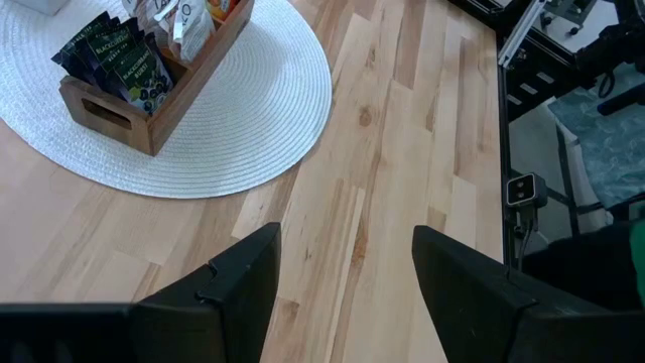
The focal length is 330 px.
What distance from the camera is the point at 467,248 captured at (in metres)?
0.086

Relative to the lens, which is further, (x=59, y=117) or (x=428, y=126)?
(x=428, y=126)

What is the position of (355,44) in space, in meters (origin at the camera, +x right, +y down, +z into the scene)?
(0.049, -0.222, 0.519)

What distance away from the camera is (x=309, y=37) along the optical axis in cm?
48.1

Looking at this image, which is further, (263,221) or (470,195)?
(470,195)

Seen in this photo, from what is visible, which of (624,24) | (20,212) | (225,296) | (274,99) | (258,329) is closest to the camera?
(225,296)

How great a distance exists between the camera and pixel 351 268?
36.5 centimetres

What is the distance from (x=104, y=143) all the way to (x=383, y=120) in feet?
1.130

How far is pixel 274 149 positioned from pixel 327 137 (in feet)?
0.247

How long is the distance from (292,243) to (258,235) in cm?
26.1

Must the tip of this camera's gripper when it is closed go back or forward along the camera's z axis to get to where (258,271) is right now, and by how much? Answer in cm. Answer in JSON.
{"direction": "back", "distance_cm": 3.2}

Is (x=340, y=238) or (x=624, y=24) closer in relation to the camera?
(x=340, y=238)

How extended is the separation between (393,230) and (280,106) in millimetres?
210

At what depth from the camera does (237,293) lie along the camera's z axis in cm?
6.5

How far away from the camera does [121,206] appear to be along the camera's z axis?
0.299 m

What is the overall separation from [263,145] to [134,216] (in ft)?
0.495

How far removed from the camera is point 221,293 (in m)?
0.061

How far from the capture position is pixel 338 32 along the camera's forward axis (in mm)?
513

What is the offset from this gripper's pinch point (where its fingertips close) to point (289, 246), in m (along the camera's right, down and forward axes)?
(-0.047, 0.047, 0.237)

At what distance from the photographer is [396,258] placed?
39.3 cm

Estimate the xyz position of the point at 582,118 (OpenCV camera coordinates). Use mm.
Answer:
(2099, -537, 2634)

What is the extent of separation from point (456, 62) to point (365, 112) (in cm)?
27.5

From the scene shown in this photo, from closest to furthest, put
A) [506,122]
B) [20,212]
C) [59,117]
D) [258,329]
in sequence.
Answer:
[258,329]
[20,212]
[59,117]
[506,122]

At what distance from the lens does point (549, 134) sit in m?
2.426

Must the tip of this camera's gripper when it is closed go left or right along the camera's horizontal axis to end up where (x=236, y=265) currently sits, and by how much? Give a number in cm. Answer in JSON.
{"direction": "left", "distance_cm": 3.0}

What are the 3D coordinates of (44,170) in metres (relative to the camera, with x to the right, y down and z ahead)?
(-0.248, -0.012, 0.286)

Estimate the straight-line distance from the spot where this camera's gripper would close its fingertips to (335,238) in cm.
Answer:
26.5
